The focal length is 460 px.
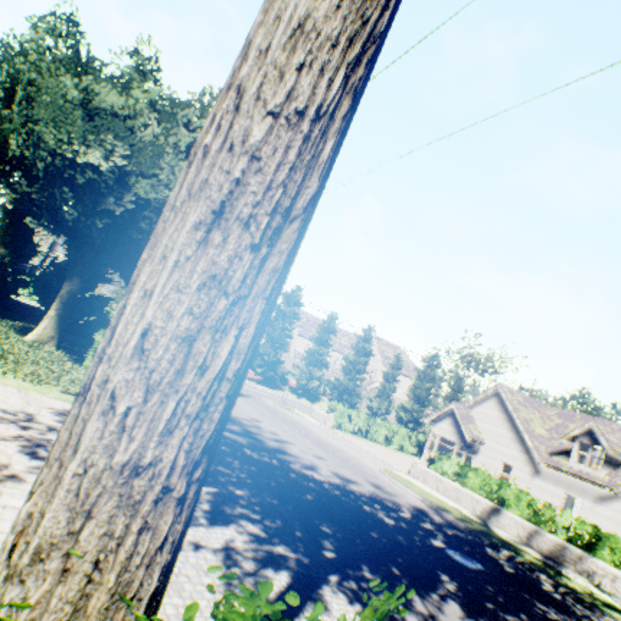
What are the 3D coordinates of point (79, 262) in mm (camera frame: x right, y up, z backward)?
(-10310, 2136, -21247)

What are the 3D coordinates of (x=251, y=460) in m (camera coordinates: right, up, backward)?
(-1.77, -4.57, -14.21)

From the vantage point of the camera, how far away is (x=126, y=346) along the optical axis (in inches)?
59.2

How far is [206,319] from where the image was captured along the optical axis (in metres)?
1.52

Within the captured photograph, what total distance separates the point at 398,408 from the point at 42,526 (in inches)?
2487

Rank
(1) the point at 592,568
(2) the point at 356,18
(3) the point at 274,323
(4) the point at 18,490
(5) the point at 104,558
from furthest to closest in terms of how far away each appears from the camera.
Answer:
(3) the point at 274,323, (1) the point at 592,568, (4) the point at 18,490, (2) the point at 356,18, (5) the point at 104,558

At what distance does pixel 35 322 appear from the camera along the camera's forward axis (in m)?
28.6

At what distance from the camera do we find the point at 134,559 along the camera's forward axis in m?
1.48

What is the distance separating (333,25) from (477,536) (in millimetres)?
17937

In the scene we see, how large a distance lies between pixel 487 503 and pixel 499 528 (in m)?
1.22

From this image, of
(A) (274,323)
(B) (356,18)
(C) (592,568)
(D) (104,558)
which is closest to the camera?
(D) (104,558)

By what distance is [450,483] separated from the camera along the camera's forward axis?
73.2ft

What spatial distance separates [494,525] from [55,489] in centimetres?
2156

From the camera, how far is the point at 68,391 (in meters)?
14.1

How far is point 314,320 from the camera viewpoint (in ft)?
257

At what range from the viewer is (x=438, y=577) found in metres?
10.1

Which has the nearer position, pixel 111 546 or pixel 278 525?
pixel 111 546

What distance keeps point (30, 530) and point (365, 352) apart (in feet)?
188

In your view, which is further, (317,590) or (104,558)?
(317,590)

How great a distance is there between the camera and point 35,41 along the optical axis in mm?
17148

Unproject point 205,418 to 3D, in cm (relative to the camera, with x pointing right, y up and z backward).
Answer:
(-36, -37, -160)

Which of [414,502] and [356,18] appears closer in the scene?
[356,18]

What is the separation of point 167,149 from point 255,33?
67.6 ft
